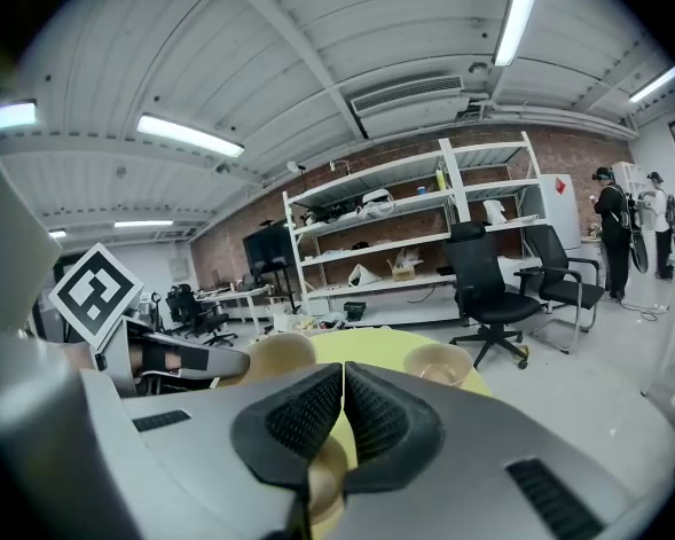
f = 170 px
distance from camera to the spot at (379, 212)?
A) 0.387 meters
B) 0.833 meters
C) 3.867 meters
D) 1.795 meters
D)
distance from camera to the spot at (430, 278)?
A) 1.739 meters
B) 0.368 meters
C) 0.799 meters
A)
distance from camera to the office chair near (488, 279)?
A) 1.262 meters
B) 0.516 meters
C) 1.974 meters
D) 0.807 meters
A)
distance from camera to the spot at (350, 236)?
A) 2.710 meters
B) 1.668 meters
A)
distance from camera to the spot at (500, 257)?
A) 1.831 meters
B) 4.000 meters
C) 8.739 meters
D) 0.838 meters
A)
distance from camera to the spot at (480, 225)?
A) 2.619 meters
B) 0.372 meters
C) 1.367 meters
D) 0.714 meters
C)
